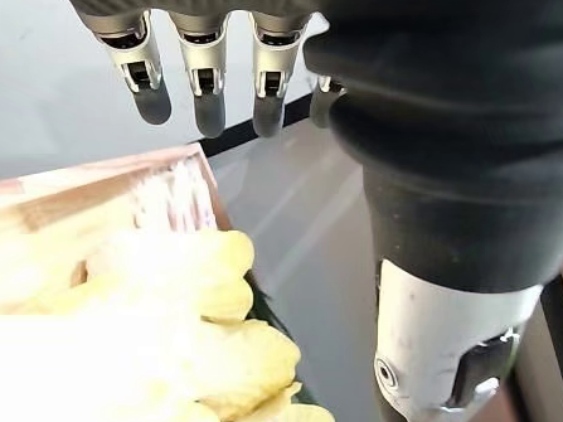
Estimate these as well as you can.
Let me know the depth of point [57, 119].
A) 214 mm B) 132 mm C) 568 mm D) 349 mm
C) 568 mm
From the camera's point of view, is point [421, 369] or point [312, 40] farther away?
A) point [421, 369] B) point [312, 40]
A) point [421, 369]
Where along the depth axis is point [529, 236], counting from the camera?
A) 265 mm B) 37 mm C) 138 mm D) 72 mm
D) 72 mm
point [412, 336] further from lens than point [467, 193]
A) Yes B) No
A) Yes
Please give distance of point [312, 40] from point [421, 369].
A) 120 mm B) 77 mm
B) 77 mm
Would point [510, 142] be more than 30 mm from the camera in this shot?
A) No B) Yes
B) Yes
